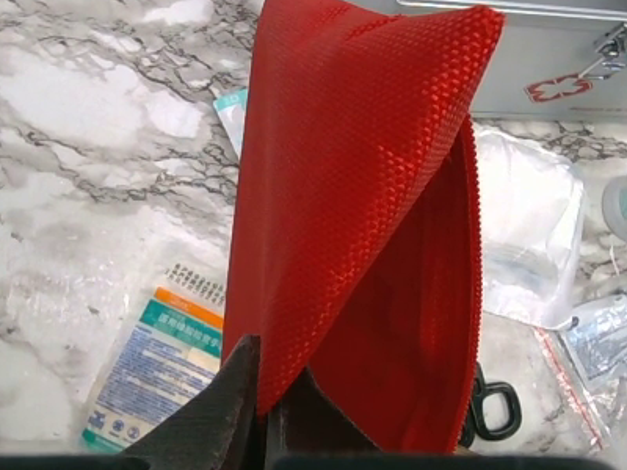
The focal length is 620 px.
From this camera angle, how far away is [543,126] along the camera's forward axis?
15.98 inches

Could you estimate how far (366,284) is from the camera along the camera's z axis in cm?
15.0

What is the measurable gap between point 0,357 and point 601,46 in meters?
0.330

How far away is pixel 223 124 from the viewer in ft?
1.129

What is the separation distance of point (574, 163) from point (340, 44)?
336 millimetres

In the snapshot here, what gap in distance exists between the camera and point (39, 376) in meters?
0.301

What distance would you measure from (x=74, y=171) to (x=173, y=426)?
0.878 feet

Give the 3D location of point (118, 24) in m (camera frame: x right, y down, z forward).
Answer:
(-0.110, -0.118, 0.349)

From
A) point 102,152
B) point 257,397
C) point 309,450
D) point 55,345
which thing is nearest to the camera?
point 309,450

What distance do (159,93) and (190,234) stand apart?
0.270ft

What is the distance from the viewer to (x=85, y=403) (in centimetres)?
30.1

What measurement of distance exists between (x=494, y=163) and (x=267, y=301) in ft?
0.968

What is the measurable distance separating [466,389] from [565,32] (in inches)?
8.24

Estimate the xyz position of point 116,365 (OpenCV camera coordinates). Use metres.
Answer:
(-0.100, 0.067, 0.307)

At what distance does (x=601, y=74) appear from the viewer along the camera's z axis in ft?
1.083

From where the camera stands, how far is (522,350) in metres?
0.370

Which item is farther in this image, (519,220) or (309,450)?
(519,220)

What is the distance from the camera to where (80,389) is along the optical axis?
0.998 feet

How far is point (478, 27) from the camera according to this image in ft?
0.300

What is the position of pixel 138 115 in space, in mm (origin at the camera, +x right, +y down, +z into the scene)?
(-97, -66, 341)

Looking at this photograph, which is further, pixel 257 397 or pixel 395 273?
pixel 395 273

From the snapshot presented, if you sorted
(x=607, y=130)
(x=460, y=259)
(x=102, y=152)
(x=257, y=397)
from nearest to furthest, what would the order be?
(x=257, y=397), (x=460, y=259), (x=102, y=152), (x=607, y=130)

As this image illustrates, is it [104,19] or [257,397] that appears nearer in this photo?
[257,397]
